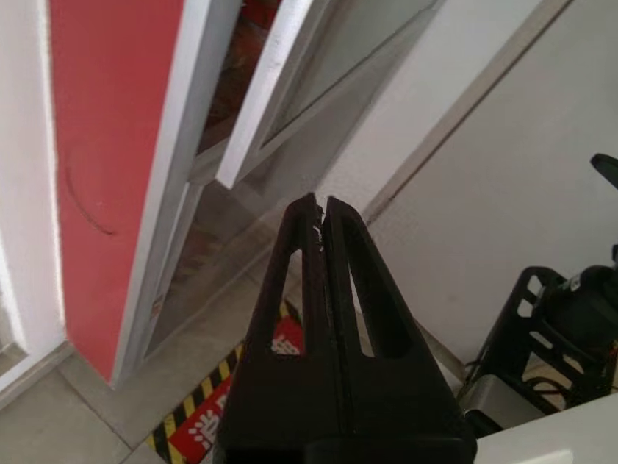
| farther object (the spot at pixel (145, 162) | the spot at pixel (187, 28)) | the spot at pixel (145, 162) |
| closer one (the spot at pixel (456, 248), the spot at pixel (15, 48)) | the spot at pixel (15, 48) |
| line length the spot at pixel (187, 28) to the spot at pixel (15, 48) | 23 centimeters |
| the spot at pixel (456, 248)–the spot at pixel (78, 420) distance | 104 centimeters |
